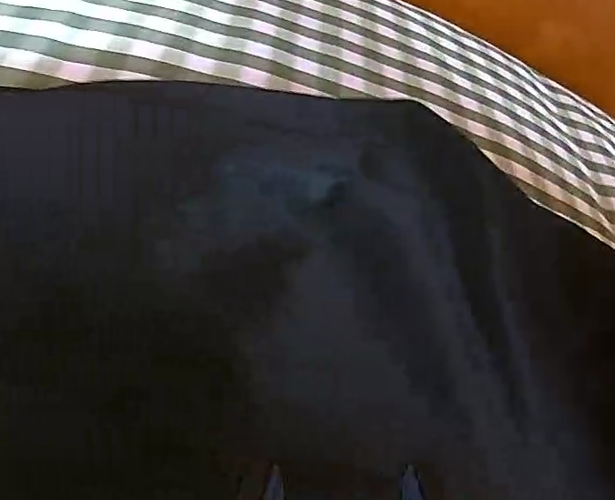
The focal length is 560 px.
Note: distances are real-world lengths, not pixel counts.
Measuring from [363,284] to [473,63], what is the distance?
1.014 feet

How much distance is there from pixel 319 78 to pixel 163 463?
243 millimetres

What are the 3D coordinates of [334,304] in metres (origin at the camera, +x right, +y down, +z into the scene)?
(0.010, 0.020, 0.202)

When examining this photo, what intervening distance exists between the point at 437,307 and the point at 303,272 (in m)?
0.05

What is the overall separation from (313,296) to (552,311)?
0.11 metres

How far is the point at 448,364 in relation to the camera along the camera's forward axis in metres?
0.20

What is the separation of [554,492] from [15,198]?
0.23 m

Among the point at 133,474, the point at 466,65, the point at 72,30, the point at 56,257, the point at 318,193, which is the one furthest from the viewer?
the point at 466,65

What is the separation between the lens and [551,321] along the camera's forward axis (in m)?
0.23

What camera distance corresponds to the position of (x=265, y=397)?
6.85 inches

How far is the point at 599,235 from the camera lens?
1.173ft

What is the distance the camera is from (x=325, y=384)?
183mm

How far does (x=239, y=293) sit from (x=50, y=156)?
0.09 m

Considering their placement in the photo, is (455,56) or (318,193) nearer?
(318,193)

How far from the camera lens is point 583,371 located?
0.742 feet

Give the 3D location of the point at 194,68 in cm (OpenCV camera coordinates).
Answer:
(-6.2, -9.9, 28.9)

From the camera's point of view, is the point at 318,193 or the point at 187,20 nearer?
the point at 318,193

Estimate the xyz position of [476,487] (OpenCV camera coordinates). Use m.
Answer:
(0.059, 0.083, 0.178)

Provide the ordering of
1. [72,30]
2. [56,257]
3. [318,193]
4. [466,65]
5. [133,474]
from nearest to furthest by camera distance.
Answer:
[133,474] < [56,257] < [318,193] < [72,30] < [466,65]

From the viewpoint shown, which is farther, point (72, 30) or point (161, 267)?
point (72, 30)

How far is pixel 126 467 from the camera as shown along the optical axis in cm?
14.6

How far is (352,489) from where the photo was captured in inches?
6.45

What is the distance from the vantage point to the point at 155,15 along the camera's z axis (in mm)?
309
